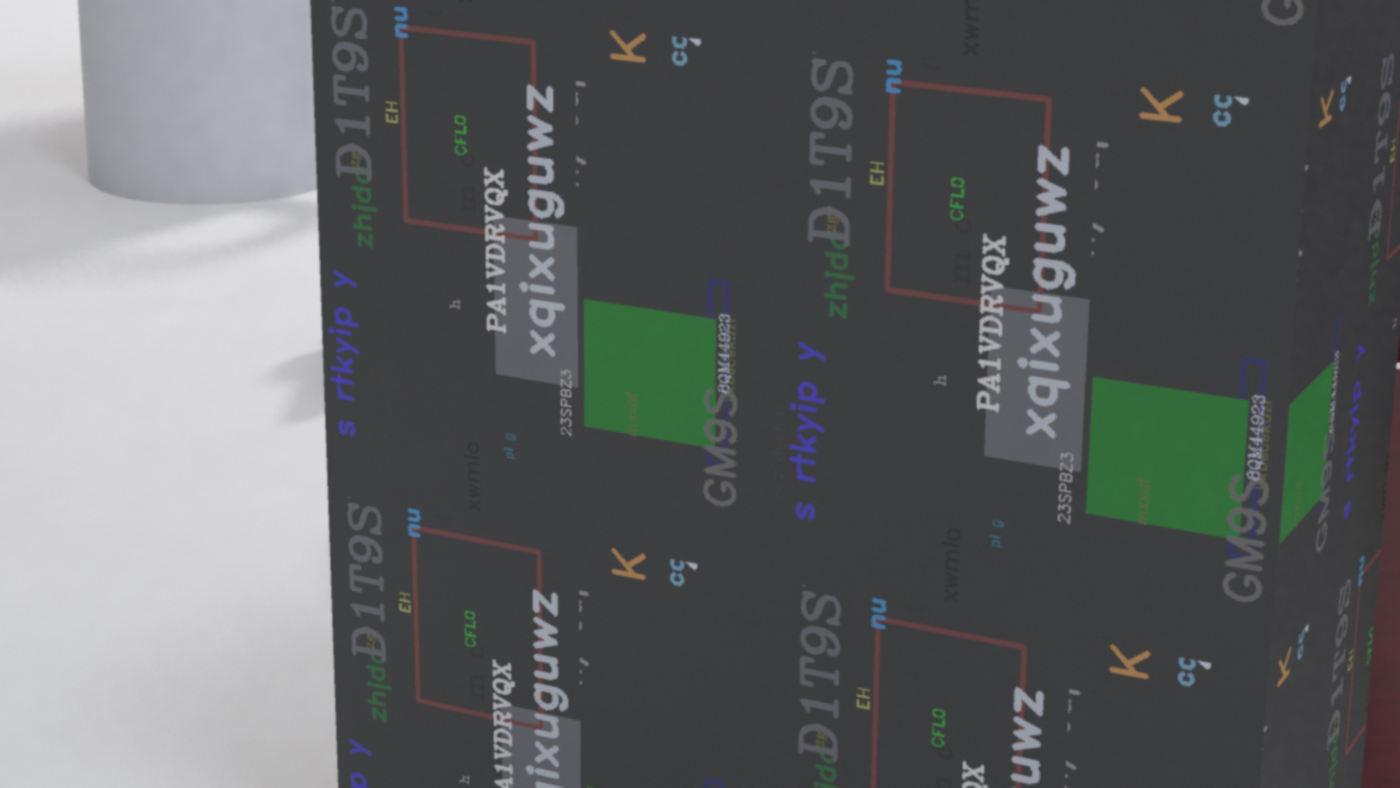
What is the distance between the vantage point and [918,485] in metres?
0.42

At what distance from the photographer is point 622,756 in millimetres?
460

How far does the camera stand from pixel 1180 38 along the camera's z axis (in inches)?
15.19

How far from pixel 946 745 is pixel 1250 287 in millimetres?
86

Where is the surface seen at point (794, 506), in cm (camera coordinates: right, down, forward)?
(1.4, 1.7, 43.3)

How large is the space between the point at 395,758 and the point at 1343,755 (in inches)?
5.99

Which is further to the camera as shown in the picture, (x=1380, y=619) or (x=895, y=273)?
(x=1380, y=619)

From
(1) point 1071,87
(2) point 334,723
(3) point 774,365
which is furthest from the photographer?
(2) point 334,723

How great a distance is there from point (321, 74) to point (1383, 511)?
17.8 cm

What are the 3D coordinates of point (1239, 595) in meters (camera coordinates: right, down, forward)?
(0.074, 0.028, 0.404)

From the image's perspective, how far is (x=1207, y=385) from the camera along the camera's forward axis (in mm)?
398

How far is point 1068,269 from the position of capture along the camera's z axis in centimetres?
40.2

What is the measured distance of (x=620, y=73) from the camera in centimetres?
42.6

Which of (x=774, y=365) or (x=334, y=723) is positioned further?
(x=334, y=723)

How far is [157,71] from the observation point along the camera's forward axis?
0.91 metres

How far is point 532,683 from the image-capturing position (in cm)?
46.4

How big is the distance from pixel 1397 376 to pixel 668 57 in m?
0.13

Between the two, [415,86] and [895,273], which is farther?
[415,86]

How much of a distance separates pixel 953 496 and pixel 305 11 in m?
0.54

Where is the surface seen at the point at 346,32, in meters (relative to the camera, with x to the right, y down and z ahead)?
(-0.054, -0.055, 0.445)

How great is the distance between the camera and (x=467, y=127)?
0.44 meters

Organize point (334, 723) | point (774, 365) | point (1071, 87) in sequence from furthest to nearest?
point (334, 723) → point (774, 365) → point (1071, 87)
